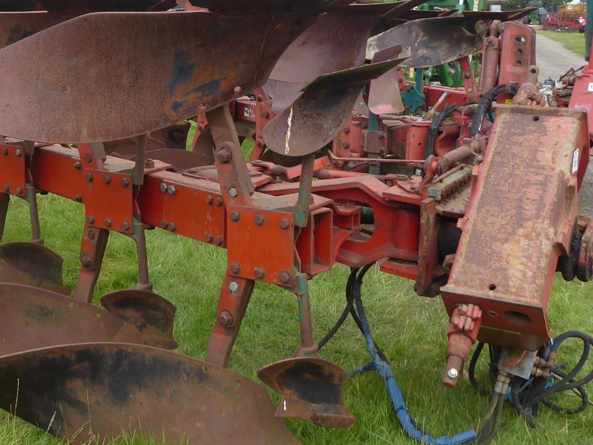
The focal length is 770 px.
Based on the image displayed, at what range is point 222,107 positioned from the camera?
2.36 meters

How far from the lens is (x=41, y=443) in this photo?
2644mm

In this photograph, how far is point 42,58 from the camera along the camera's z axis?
6.43ft

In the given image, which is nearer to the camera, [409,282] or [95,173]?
[95,173]

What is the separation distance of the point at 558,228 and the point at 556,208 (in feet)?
0.21

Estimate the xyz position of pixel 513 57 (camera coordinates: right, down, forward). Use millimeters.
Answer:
(1208, -940, 4527)

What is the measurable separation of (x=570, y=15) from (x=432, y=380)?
47.5 meters

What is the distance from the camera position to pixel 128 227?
2.94 m

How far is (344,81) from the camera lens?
88.1 inches

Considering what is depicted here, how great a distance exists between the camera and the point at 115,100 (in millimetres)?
2057

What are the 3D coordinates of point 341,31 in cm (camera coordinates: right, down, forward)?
(14, -61, 246)

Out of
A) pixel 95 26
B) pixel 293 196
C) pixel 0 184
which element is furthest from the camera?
pixel 0 184

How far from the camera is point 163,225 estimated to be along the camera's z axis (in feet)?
9.33

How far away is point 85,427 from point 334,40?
1.53 meters

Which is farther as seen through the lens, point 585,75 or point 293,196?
point 585,75

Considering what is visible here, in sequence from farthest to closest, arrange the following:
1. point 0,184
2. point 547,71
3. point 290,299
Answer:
point 547,71 → point 290,299 → point 0,184

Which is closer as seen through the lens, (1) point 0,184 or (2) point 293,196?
(2) point 293,196

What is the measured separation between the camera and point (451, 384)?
7.38ft

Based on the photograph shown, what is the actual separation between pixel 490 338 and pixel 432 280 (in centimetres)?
40

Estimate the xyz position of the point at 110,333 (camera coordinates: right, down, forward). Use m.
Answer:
(-0.77, 0.46, 3.17)

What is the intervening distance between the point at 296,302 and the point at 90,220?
1679 mm

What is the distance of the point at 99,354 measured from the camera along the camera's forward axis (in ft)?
8.37

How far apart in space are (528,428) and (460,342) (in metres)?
0.97
